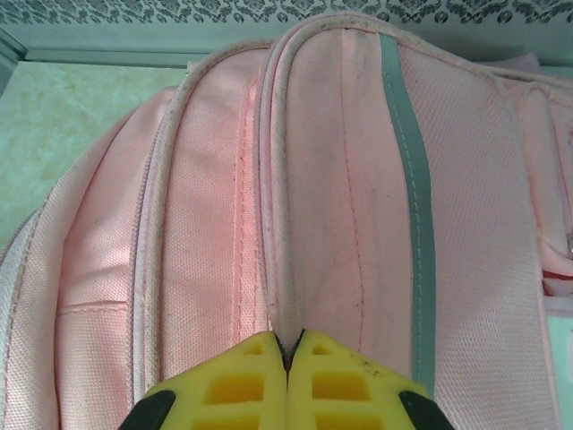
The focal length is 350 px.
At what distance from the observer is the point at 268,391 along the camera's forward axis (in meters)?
0.06

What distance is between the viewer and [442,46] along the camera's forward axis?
1.297ft

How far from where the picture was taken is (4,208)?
1.687 ft

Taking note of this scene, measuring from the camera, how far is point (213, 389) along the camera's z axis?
0.07 m

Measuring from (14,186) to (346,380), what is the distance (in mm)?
622

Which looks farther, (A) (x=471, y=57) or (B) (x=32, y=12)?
(B) (x=32, y=12)

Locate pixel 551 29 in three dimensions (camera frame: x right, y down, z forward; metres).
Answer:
(0.260, -0.186, 0.343)

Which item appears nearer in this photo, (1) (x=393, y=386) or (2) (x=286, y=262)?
(1) (x=393, y=386)

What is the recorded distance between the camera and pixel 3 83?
607 millimetres

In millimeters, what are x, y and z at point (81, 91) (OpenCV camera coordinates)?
(-319, -198, 543)

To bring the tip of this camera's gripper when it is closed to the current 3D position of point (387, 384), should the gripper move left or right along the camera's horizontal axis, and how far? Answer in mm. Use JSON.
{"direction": "right", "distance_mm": 18}

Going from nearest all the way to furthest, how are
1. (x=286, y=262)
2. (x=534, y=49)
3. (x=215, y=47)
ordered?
(x=286, y=262) → (x=534, y=49) → (x=215, y=47)

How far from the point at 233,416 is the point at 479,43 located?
44.8 cm

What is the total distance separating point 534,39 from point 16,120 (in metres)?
0.72

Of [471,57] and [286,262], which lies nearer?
[286,262]

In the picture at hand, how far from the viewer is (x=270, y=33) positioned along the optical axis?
445mm

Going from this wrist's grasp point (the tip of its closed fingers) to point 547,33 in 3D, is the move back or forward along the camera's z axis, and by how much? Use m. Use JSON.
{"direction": "forward", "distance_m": 0.255}

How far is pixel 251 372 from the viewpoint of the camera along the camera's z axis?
7.1 cm

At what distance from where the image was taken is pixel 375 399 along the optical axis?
0.06m

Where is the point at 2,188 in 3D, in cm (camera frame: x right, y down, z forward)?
(-43.1, -4.6, 52.8)

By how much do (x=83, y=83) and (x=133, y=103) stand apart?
0.12m

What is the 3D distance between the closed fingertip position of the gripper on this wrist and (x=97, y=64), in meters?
0.61

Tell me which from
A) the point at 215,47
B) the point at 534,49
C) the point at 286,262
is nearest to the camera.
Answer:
the point at 286,262

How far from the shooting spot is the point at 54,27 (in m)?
0.55

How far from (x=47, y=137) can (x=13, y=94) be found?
0.445 ft

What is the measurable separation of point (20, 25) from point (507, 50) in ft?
2.36

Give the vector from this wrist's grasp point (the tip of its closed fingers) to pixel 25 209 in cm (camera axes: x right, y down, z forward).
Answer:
(-37.8, -4.9, 41.0)
